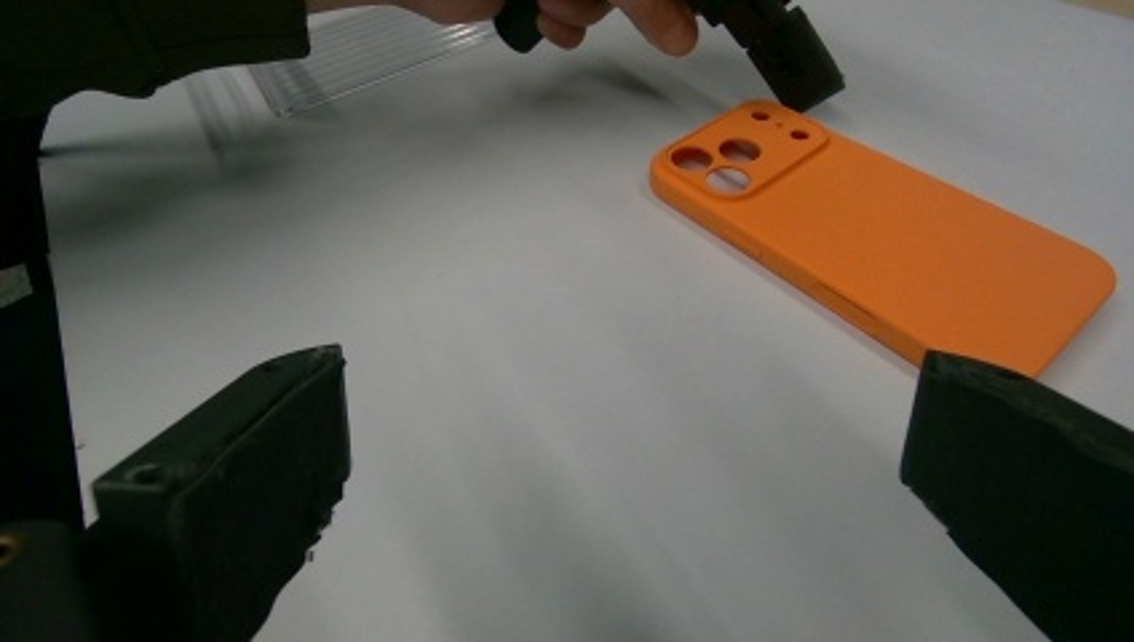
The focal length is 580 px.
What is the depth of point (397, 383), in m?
0.199
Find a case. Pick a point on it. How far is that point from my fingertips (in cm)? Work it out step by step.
Where the fingertips would meet: at (612, 354), depth ≈ 11.2 cm
Case: at (883, 247), depth ≈ 20.4 cm
Forward = object depth - fingertip depth = 20.4 - 11.2 = 9.2 cm
Right of the fingertips ≈ 10.3 cm
Down from the fingertips ≈ -3.2 cm
Total distance = √(forward² + right² + down²) = √(9.2² + 10.3² + (-3.2)²) = 14.2 cm
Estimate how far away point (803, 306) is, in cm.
20.4
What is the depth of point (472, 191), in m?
0.264
